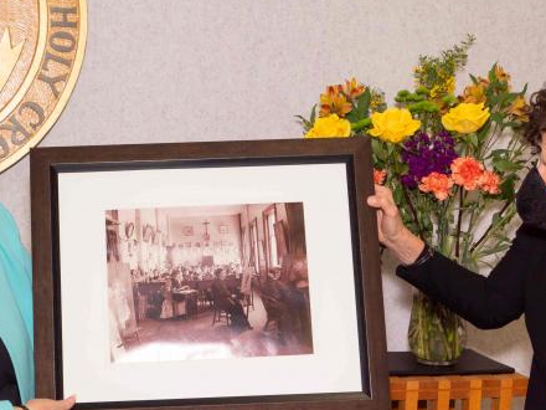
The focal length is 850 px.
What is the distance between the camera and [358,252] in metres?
1.82

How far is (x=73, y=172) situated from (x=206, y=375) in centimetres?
52

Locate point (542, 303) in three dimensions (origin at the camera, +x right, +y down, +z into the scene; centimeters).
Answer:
(58, 21, 184)

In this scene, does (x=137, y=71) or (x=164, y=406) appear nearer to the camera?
(x=164, y=406)

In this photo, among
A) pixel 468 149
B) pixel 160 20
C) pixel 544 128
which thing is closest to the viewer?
pixel 544 128

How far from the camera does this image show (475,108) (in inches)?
81.3

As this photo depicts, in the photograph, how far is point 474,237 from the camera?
279 centimetres

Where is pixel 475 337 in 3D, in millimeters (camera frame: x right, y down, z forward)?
(682, 445, 2868)

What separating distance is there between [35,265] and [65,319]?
0.13m

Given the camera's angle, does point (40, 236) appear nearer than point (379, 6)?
Yes

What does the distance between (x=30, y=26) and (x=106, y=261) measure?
1063 millimetres

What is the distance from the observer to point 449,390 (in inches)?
85.8

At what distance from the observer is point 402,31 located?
2.73m

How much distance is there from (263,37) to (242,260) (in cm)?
105

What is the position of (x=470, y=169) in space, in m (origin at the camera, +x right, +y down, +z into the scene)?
(0.47, -0.08, 2.03)

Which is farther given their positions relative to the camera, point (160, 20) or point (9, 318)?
point (160, 20)

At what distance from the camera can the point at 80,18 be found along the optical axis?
2.56 metres

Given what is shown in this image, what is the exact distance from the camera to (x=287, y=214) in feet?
6.03

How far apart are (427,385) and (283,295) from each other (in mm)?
576

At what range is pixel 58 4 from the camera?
2.55 metres

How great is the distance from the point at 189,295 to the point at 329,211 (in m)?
0.35

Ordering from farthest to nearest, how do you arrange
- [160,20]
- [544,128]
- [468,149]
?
[160,20], [468,149], [544,128]

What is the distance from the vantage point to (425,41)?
2.75m
